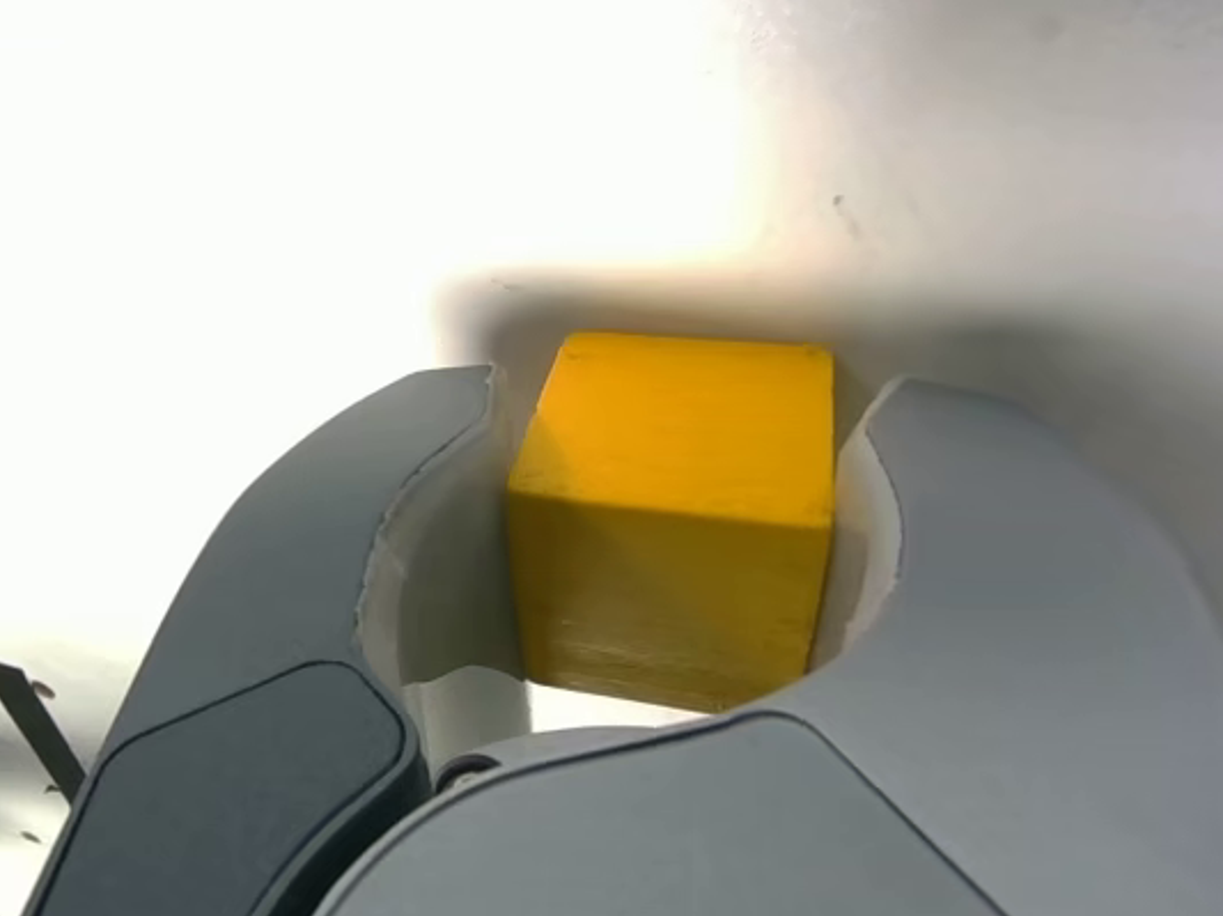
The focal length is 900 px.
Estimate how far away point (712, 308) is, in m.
0.134
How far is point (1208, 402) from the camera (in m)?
0.121
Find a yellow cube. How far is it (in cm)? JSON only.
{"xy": [671, 480], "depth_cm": 10.9}
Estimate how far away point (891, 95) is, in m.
0.108
